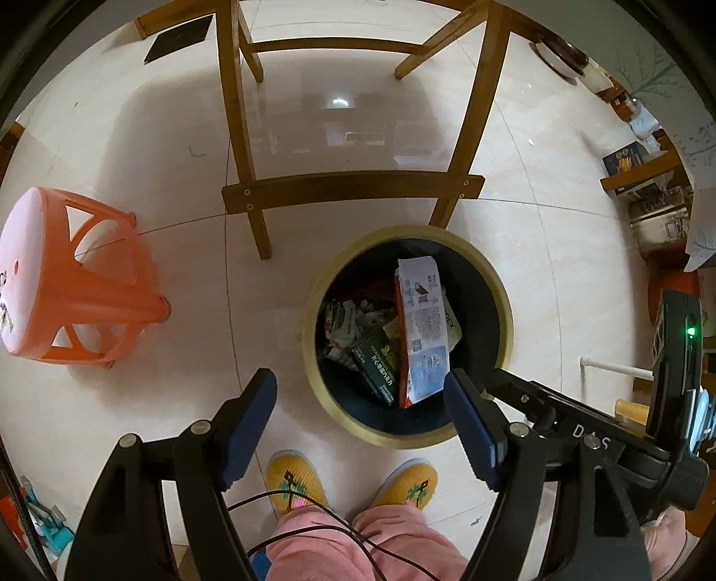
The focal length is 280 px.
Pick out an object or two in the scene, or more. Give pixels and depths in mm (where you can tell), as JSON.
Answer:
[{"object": "green box", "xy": [376, 362], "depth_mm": 330}, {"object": "orange plastic stool", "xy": [67, 286]}]

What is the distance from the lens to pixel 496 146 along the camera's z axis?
594 millimetres

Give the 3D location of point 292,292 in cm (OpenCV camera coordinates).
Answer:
(-11.8, -2.0, 49.2)

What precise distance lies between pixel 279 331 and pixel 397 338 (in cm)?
24.3

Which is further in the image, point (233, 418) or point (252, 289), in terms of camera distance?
point (252, 289)

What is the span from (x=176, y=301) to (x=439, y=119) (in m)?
0.745

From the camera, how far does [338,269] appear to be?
0.842 ft

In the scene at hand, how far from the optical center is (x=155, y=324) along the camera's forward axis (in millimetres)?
442

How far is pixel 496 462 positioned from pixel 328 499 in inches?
21.66

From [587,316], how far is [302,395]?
2.641ft

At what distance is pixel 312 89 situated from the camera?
52.7 centimetres

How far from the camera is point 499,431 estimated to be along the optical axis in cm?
7.3

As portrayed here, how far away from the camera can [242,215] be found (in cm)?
48.4

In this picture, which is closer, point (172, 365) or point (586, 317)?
point (172, 365)

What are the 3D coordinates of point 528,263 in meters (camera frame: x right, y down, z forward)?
(0.420, -0.096, 0.576)

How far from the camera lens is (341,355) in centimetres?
37.4

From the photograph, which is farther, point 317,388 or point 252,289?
point 252,289

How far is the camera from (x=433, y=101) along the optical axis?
578 mm
